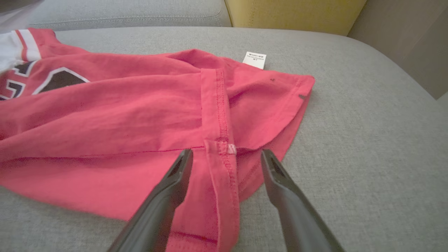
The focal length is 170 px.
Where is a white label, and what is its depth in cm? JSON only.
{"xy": [255, 59], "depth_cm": 21.5}
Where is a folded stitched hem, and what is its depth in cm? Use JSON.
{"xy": [220, 115], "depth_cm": 12.7}
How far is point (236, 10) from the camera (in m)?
0.469
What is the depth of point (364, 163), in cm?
15.1
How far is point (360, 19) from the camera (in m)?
0.427
